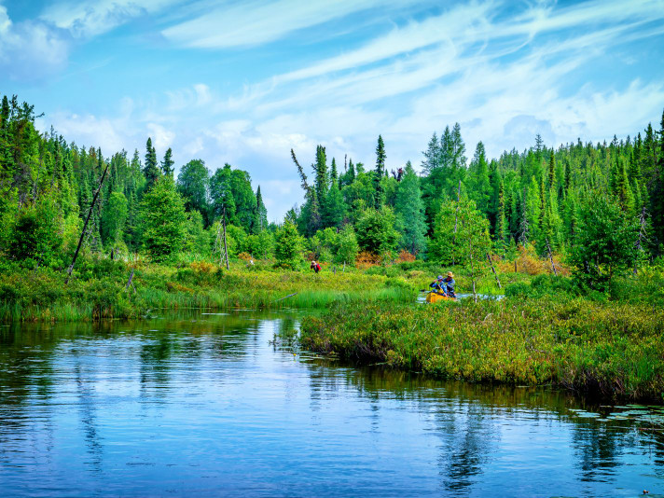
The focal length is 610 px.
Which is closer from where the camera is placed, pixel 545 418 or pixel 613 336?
pixel 545 418

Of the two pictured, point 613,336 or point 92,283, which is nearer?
point 613,336

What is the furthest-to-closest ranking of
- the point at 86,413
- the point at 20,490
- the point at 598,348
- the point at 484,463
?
the point at 598,348 > the point at 86,413 > the point at 484,463 > the point at 20,490

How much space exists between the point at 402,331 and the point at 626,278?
16679mm

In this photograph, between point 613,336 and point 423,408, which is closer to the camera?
point 423,408

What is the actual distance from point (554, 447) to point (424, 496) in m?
3.29

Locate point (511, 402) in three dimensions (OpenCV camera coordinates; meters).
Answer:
(3.89, 3.32, 13.26)

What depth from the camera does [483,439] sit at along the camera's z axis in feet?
34.1

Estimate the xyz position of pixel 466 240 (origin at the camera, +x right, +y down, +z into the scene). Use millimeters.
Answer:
(7360, -482, 33432)

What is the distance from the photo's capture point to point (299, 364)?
18305mm

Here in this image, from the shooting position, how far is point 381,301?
2486 centimetres

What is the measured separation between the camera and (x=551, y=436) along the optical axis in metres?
10.6

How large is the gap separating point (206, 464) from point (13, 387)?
729 centimetres

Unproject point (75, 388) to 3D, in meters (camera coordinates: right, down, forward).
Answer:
(-5.94, 3.22, 14.08)

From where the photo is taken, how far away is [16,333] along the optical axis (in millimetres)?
23392

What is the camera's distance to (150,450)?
954 cm

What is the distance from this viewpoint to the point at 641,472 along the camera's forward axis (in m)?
8.74

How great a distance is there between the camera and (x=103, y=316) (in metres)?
30.3

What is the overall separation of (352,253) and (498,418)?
58.2 metres

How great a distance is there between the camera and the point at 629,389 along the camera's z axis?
1310 cm

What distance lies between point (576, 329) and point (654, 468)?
8576mm

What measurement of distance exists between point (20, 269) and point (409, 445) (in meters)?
28.8

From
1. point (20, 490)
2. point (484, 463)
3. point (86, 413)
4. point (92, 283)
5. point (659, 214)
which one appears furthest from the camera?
point (659, 214)
